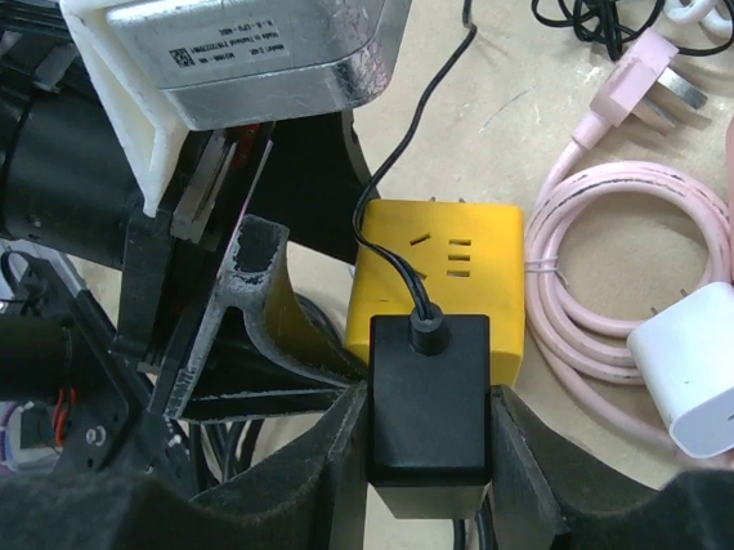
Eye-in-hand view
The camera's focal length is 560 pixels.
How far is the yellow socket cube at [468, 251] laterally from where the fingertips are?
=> Right: 1.2 cm.
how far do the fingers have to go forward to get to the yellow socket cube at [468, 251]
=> 6.2 cm.
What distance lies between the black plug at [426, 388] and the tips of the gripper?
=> 0.9 cm.
